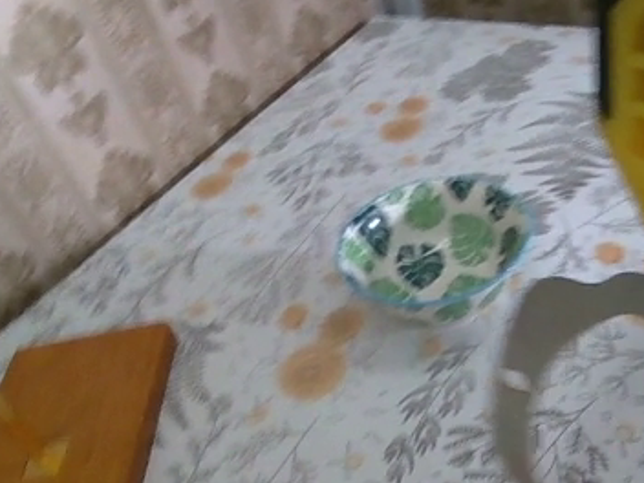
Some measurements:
* **sensor-to-patterned bowl at (432,246) distance:** 49.8 centimeters
* **camera-to-spot at pixel (335,359) distance:** 46.3 centimeters
* **depth of the spot at pixel (615,0):** 15.3 centimeters
* **depth at the spot at pixel (547,32):** 72.8 centimeters
* **nearer item, the spot at pixel (209,90) vs the spot at pixel (500,169):** the spot at pixel (500,169)
